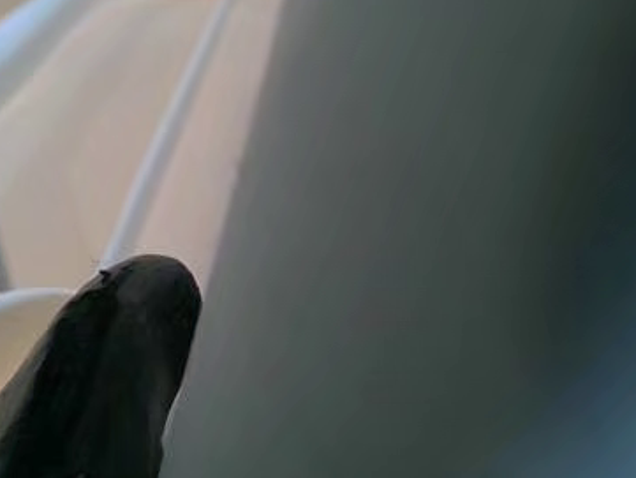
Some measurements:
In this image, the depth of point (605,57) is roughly six centimetres.
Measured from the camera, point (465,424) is seven centimetres away.
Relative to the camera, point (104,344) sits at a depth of seven centimetres.
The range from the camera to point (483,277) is seven centimetres.
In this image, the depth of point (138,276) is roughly eight centimetres.
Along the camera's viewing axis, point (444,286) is seven centimetres out.
